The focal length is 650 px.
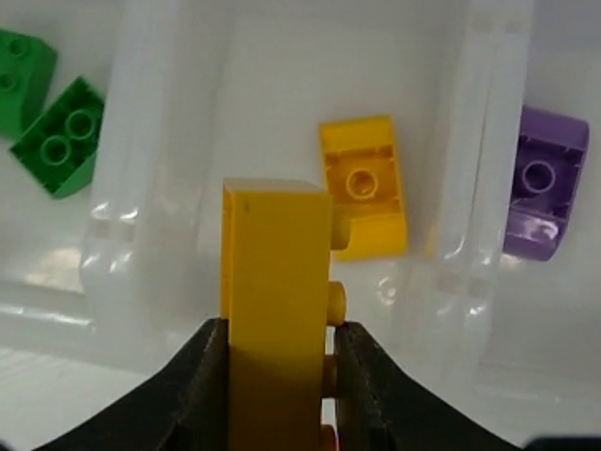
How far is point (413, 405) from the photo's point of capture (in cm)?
9.2

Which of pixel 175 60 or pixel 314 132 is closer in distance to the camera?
pixel 175 60

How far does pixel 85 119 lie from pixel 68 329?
3.78 inches

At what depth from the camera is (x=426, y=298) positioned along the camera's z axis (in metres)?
0.220

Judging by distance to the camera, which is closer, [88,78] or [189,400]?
[189,400]

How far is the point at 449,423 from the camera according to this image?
8.6cm

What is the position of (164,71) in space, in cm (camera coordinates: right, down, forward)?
(-4.9, -5.5, 23.2)

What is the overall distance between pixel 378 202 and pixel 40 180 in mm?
148

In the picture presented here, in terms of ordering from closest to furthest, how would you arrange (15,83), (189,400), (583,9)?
(189,400) < (583,9) < (15,83)

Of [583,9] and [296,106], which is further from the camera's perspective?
[296,106]

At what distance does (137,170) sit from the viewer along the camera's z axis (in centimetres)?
22.9

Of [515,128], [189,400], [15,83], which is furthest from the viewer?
[15,83]

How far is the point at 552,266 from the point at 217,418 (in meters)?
0.218

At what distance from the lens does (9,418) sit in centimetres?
30.0

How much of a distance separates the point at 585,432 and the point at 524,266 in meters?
0.074

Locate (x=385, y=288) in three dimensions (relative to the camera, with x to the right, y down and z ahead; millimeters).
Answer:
(38, 28, 293)

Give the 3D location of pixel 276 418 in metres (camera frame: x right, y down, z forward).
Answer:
(-0.005, 0.039, 0.132)

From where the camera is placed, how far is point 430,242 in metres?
0.228

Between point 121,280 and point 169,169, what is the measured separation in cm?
4.6

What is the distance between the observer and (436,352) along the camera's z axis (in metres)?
0.220

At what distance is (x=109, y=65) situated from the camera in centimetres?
30.8

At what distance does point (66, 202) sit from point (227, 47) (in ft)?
0.344

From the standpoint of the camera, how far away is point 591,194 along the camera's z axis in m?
0.290
